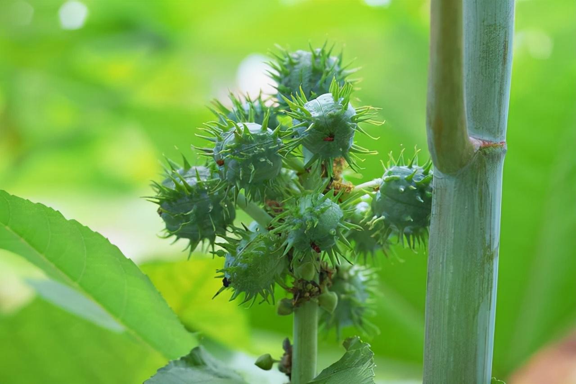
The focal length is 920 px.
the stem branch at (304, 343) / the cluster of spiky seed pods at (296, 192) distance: 4.6 cm.
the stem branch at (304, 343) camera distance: 28.2 cm.
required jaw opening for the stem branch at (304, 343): 0.7 cm.
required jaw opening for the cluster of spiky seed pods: 8.1 cm.
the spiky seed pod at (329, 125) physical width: 2.6 cm.
